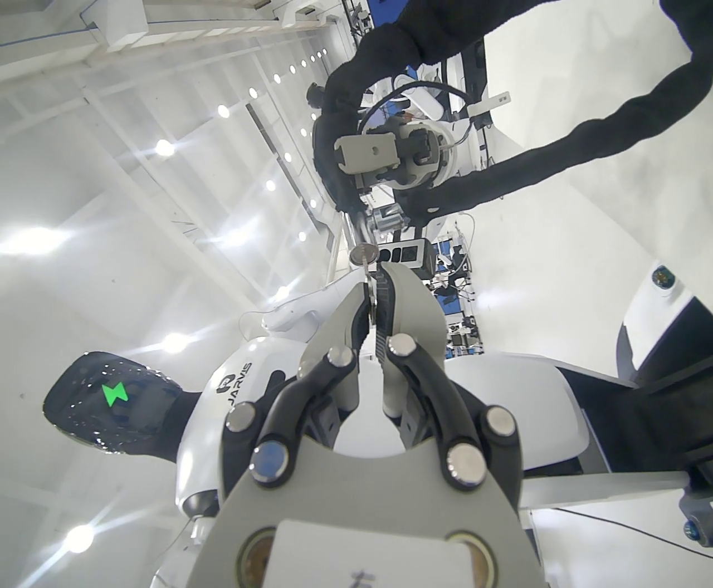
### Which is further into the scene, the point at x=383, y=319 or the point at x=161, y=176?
the point at x=161, y=176

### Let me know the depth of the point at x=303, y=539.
approximately 0.05 metres

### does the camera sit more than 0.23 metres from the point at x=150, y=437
yes

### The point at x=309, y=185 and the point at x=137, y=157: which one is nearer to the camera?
the point at x=137, y=157

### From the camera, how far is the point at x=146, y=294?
approximately 2.92 metres

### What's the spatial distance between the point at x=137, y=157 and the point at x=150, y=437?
approximately 3.84 metres

